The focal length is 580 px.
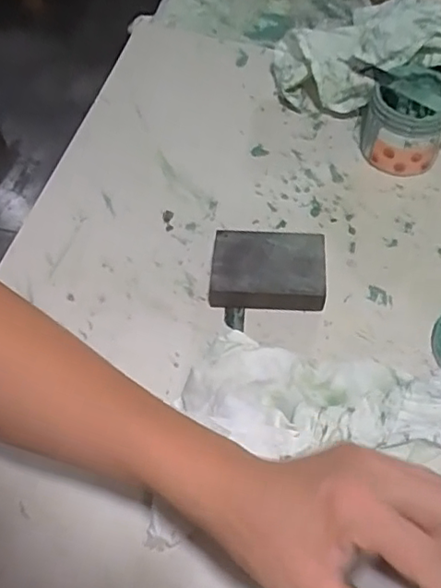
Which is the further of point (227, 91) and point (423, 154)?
point (227, 91)

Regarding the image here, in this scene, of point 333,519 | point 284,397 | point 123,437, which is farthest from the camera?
point 284,397

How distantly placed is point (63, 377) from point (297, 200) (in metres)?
0.332

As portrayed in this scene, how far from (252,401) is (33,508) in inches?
6.89

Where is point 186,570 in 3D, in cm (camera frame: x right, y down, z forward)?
(-2.3, 18.9, 39.5)

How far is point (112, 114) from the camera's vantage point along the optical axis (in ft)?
2.195

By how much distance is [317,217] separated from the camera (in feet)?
1.869

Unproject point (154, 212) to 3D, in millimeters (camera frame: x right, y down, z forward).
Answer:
(-64, -79, 578)

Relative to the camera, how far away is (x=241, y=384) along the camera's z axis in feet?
1.378

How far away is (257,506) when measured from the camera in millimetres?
283

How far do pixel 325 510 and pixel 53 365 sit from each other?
0.170 m

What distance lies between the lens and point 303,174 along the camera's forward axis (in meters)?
0.600

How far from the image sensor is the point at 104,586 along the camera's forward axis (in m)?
0.392

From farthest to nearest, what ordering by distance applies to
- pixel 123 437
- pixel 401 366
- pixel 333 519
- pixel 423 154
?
pixel 423 154 > pixel 401 366 > pixel 123 437 > pixel 333 519

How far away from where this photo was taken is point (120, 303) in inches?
20.57

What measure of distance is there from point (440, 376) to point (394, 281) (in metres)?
0.112

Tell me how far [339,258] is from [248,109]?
22.1 centimetres

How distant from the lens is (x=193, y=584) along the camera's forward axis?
15.38 inches

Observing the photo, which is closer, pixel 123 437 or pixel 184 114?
pixel 123 437

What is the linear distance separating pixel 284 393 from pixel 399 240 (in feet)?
0.714

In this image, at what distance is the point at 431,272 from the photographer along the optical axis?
52.7 centimetres

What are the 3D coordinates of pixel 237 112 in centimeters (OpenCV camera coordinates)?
(1.9, -20.3, 65.6)

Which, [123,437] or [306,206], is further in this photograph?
[306,206]
